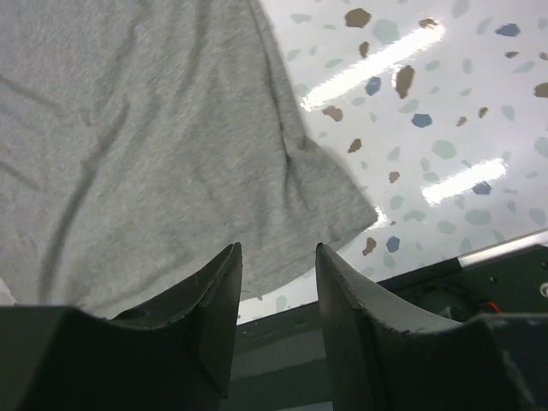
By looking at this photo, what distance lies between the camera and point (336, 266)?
112mm

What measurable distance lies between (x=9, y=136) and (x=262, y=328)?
41.0cm

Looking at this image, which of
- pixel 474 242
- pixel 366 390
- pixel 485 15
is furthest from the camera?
pixel 474 242

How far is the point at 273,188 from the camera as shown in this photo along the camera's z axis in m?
0.339

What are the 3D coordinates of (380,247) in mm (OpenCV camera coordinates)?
(96, 35, 322)

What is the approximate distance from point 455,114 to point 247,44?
195 millimetres

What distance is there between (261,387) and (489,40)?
1.363 feet

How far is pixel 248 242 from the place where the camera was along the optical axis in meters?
0.364

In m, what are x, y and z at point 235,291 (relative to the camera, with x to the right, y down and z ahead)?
(-0.017, 0.030, 0.123)

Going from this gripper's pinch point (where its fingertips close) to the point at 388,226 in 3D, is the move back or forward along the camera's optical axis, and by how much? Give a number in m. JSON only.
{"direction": "forward", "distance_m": 0.166}

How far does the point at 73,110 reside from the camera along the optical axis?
394 mm

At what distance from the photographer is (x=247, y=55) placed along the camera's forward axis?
317 millimetres

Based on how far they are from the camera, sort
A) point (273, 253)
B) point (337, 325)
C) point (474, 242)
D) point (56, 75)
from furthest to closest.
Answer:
point (56, 75), point (273, 253), point (474, 242), point (337, 325)

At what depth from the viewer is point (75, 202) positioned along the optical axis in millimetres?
424

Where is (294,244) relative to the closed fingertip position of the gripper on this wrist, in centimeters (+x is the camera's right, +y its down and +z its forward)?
(1.6, 1.7, 19.9)

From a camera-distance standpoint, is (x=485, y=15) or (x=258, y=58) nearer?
(x=485, y=15)

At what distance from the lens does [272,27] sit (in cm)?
30.6

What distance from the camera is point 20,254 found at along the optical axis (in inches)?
18.97

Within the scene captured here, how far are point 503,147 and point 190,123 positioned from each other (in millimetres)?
288

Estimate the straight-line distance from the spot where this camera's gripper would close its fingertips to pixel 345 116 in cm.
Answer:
19.7

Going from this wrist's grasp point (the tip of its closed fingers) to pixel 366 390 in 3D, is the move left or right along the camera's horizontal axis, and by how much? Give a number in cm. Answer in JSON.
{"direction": "right", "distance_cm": 1.8}

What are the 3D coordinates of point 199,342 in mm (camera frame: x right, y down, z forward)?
(-18, 29, 73)

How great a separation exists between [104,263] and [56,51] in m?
0.258

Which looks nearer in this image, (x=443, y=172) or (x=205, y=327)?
(x=205, y=327)

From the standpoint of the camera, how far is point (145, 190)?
386 millimetres

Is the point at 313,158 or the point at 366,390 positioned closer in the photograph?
the point at 366,390

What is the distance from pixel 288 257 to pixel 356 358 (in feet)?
0.929
